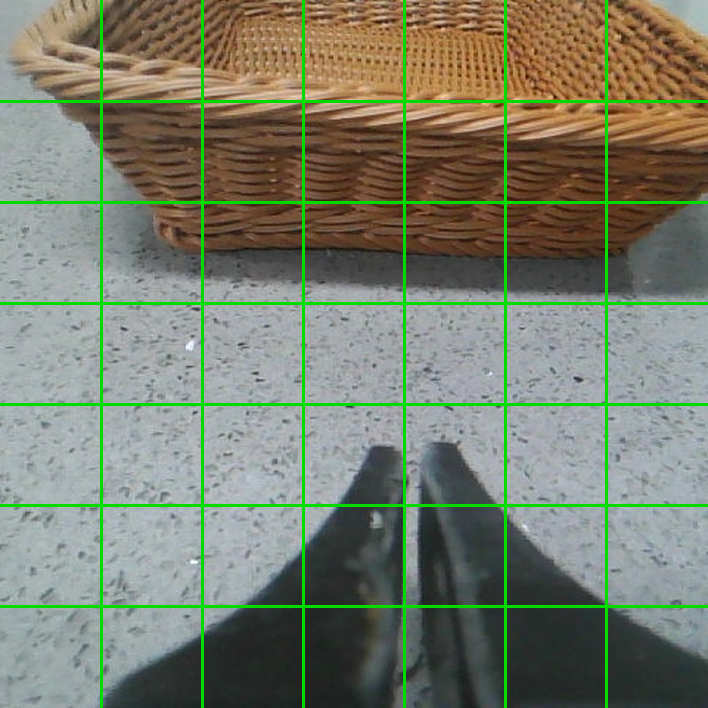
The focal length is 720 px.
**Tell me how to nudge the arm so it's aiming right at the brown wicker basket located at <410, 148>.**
Right: 0.1 inches, up: 1.8 inches

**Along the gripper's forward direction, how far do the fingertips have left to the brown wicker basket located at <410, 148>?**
Approx. 4.5 inches

